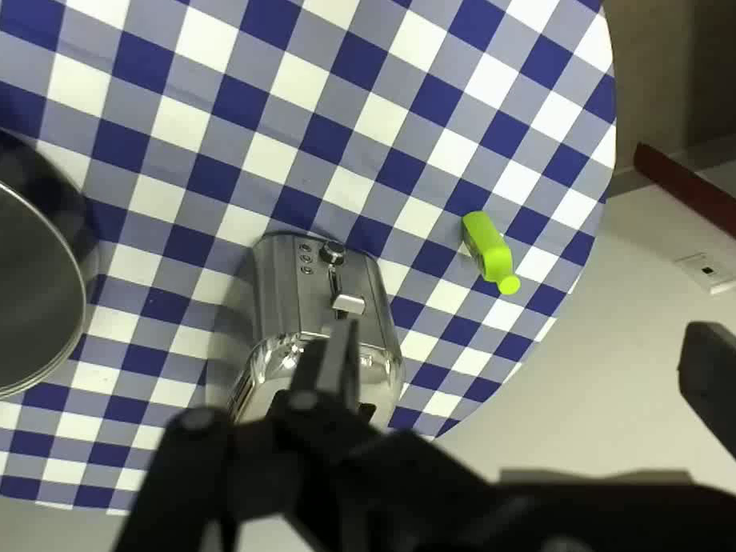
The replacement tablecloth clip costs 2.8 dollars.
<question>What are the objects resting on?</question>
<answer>They are on a round-edged surface with a blue and white checkered covering.</answer>
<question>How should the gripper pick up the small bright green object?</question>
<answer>Close the fingers gently across its narrow sides and lift it straight up.</answer>
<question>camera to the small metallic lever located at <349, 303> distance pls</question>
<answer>About 53.3 centimeters</answer>
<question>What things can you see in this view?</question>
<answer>There is a silver toaster, a bright green object, a round metal container, a checkered cloth and dark gripper parts.</answer>
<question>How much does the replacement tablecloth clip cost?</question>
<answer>2.8 dollars</answer>
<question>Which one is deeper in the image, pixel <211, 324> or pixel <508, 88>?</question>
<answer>Pixel <211, 324></answer>
